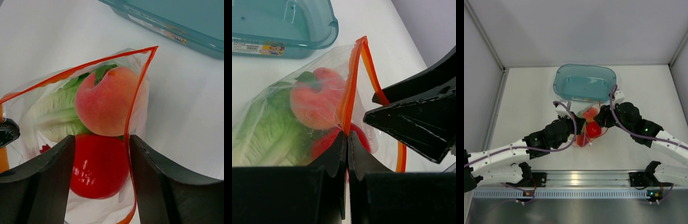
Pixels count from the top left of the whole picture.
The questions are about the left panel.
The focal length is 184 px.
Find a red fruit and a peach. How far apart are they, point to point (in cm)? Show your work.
Red fruit: pixel (97, 172), depth ≈ 18.0 cm
Peach: pixel (106, 105), depth ≈ 17.3 cm
Offset in the image plane ≈ 6.7 cm
Depth offset = 18.0 − 17.3 = 0.7 cm
Distance = √(offset in the image plane² + depth offset²) = √(6.7² + 0.7²) = 6.7 cm
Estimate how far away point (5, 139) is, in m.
0.14
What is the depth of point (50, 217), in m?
0.08
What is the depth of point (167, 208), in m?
0.06
